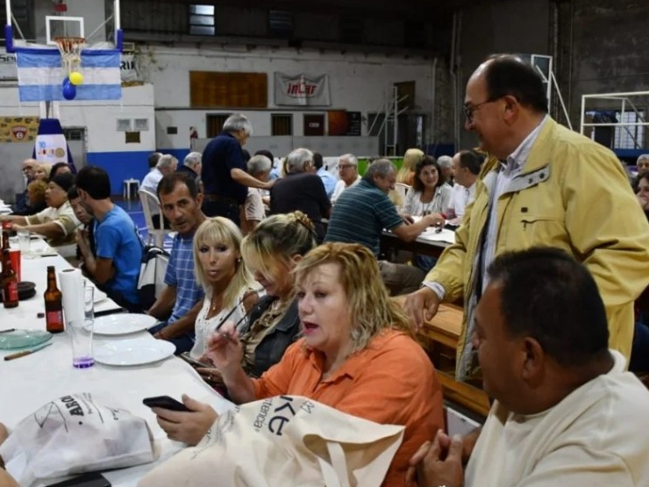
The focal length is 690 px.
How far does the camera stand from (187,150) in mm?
17437

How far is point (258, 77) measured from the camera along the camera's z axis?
60.6 ft

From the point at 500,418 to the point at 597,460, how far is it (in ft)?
0.93

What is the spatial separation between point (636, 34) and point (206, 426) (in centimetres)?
1615

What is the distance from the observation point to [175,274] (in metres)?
3.59

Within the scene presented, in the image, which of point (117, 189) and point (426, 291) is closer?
point (426, 291)

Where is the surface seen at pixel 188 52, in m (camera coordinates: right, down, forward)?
(-3.47, -4.89, 17.64)

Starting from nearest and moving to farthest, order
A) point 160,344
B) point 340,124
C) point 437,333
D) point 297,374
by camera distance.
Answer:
point 297,374 → point 160,344 → point 437,333 → point 340,124

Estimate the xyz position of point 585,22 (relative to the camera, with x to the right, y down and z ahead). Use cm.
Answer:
(604, -512, 1632)

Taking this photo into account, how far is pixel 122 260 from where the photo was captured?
4.19 metres

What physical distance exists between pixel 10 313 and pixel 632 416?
2.81 metres

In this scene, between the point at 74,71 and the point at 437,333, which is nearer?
the point at 437,333

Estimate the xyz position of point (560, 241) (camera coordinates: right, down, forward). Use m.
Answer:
(0.69, 0.00, 2.05)

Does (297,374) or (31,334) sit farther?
(31,334)

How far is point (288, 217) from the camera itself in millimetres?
2627

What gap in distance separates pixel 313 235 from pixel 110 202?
2162 millimetres

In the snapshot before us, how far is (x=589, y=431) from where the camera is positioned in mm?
1083

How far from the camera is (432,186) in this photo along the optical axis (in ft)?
21.8

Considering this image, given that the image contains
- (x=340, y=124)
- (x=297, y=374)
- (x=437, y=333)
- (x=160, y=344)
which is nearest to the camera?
(x=297, y=374)

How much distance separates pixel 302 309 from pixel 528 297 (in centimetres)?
89

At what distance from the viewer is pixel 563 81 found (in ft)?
55.4

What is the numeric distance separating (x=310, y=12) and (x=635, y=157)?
1051 cm

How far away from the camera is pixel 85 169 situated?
14.3 ft
